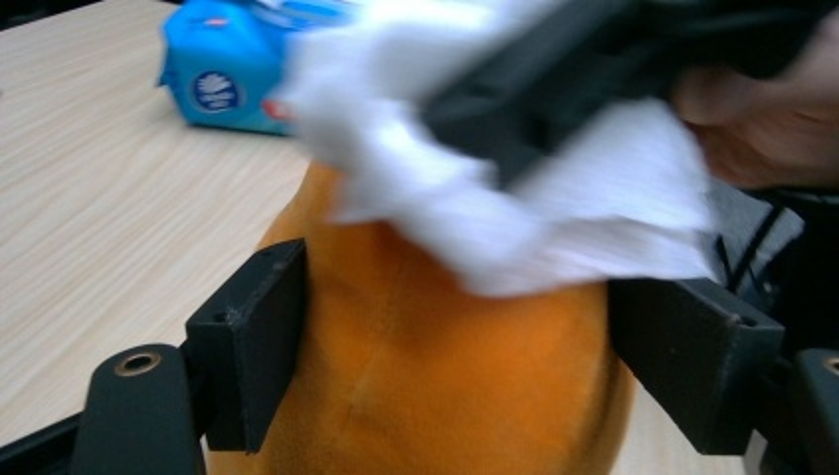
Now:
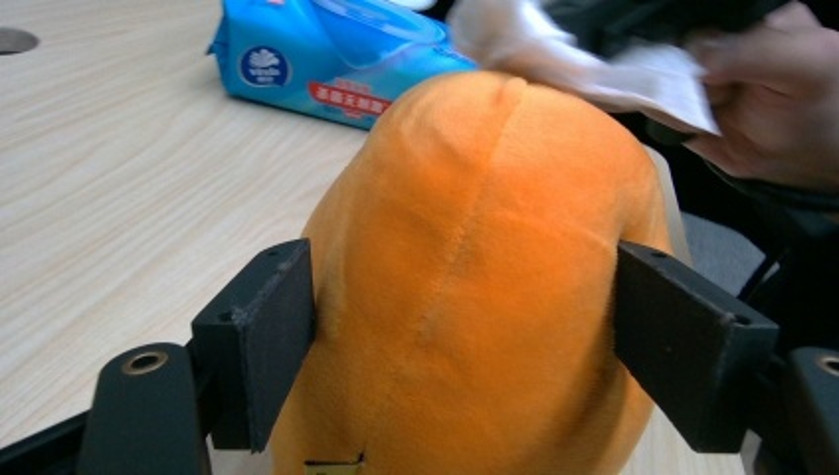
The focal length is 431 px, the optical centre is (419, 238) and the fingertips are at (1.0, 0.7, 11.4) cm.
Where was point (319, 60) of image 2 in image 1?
[268, 77]
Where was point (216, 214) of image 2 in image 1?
[173, 254]
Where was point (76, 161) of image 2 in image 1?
[32, 216]
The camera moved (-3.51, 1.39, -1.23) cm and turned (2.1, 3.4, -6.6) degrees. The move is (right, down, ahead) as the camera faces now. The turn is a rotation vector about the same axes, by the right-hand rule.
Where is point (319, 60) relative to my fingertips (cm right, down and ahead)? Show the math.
Match in image 1: (268, 77)
Lens distortion: small
Without the rotation = (268, 77) rotated by (-2.1, -3.4, 6.6) degrees = (260, 74)
Parallax in x = 260 - 319 = -59 px
Pixels from centre = 260 - 419 = -159 px
Depth = (focal length * move right - pixels from centre * move ahead) / parallax = (431 * (-3.51) - (-159) * (-1.23)) / (-59) = (-1512.81 - 195.57) / (-59) = -1708.38 / (-59) = 29.0 cm
Right of the camera = (x - centre x) * depth / focal length = (319 - 419) * 29.0 / 431 = -6.7 cm
Down from the camera = (y - centre y) * depth / focal length = (60 - 238) * 29.0 / 431 = -12.0 cm
From the fingertips = (right, down, depth) - fingertips = (-6.7, -12.0, 29.0) - (1.0, 0.7, 11.4) = (-7.7, -12.7, 17.6) cm
Would the fingertips close on that exact spot? no
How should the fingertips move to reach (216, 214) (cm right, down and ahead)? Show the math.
Match in image 1: (173, 254)
Lens distortion: small
Without the rotation = (173, 254) rotated by (-2.1, -3.4, 6.6) degrees = (137, 240)
Parallax in x = 137 - 216 = -79 px
Pixels from centre = 137 - 419 = -282 px
Depth = (focal length * move right - pixels from centre * move ahead) / parallax = (431 * (-3.51) - (-282) * (-1.23)) / (-79) = (-1512.81 - 346.86) / (-79) = -1859.67 / (-79) = 23.5 cm
Right of the camera = (x - centre x) * depth / focal length = (216 - 419) * 23.5 / 431 = -11.1 cm
Down from the camera = (y - centre y) * depth / focal length = (214 - 238) * 23.5 / 431 = -1.3 cm
From the fingertips = (right, down, depth) - fingertips = (-11.1, -1.3, 23.5) - (1.0, 0.7, 11.4) = (-12.1, -2.0, 12.1) cm
Would the fingertips close on that exact spot? no
